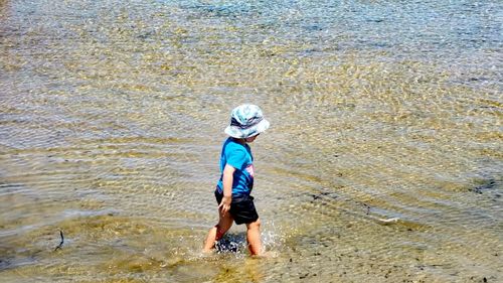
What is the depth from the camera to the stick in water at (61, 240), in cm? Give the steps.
Edges: (61, 230), (56, 250)
Real span parallel to the image plane ≈ 16.5 cm
Span in the image = √((61 - 56)² + (250 - 230)²) = 21 px
Focal length ≈ 680 px
Depth = focal length × real span / span in the image = 680 × 16.5 / 21 = 534.3 cm
